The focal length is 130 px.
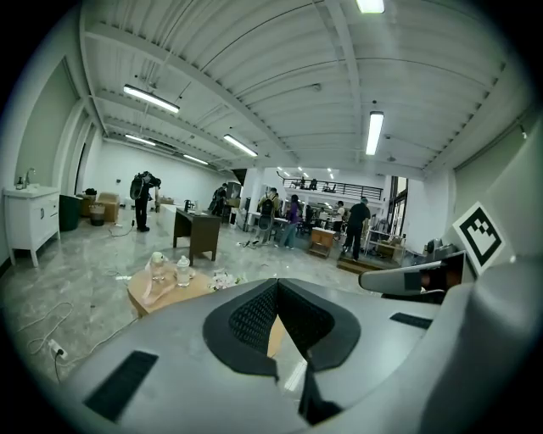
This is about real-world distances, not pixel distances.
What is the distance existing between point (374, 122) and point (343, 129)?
92.2cm

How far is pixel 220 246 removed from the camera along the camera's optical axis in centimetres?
261.5

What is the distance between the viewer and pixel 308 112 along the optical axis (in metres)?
1.845

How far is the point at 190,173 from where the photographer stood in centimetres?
476.2

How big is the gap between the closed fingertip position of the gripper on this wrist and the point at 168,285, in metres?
0.896

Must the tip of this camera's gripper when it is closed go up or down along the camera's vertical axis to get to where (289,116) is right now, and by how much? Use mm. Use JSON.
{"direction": "up", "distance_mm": 1971}

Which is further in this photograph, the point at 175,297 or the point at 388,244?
the point at 388,244

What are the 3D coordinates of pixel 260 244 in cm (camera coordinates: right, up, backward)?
(-39.2, -74.9, -341.0)

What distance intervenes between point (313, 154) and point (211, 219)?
329.3 cm

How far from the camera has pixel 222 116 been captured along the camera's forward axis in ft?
7.512

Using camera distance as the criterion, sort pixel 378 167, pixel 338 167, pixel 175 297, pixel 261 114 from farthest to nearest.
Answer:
pixel 338 167 → pixel 378 167 → pixel 261 114 → pixel 175 297

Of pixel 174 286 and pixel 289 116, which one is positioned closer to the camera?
pixel 174 286

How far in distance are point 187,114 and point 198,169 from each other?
2996mm

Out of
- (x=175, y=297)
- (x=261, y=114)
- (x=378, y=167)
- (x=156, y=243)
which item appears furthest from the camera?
(x=378, y=167)

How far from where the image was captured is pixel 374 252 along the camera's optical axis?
3402 mm

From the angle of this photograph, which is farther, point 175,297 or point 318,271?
point 318,271

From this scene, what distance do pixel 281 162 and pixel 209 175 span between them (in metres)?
3.131

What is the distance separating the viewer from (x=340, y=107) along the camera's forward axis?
1.513 meters

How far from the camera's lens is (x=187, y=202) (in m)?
1.728

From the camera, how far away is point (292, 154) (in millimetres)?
3698

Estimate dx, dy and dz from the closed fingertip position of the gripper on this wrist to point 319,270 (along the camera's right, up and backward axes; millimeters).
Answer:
(898, -1040, -2299)

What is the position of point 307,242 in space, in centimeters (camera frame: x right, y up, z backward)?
(99.9, -76.2, -378.5)

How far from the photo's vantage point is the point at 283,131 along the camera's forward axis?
2636 mm

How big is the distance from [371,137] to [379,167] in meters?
1.770

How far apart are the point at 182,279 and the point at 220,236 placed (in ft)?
9.419

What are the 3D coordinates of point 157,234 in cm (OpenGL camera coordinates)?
(-254.3, -38.0, -220.6)

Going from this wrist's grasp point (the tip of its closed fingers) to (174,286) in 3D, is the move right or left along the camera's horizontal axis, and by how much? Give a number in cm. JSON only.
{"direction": "left", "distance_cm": 61.7}
